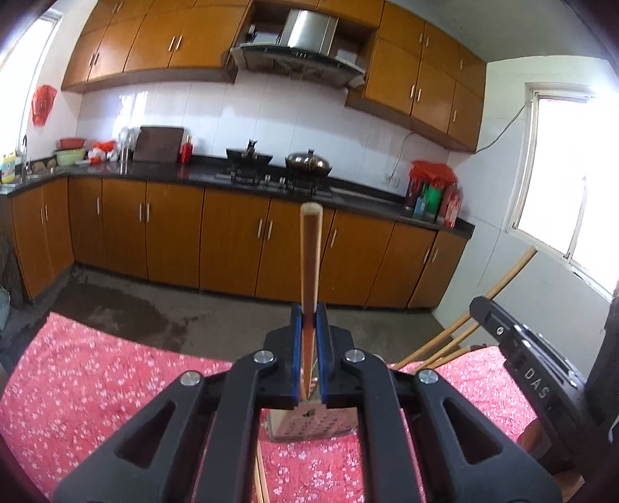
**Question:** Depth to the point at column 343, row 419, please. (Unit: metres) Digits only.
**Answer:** 0.25

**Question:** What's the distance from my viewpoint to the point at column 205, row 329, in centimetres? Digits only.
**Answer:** 124

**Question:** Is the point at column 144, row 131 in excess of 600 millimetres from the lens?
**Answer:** Yep

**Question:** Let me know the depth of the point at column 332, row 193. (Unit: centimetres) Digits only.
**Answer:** 163

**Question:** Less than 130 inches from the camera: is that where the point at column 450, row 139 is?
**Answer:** Yep

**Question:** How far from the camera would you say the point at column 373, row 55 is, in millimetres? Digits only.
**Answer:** 1171

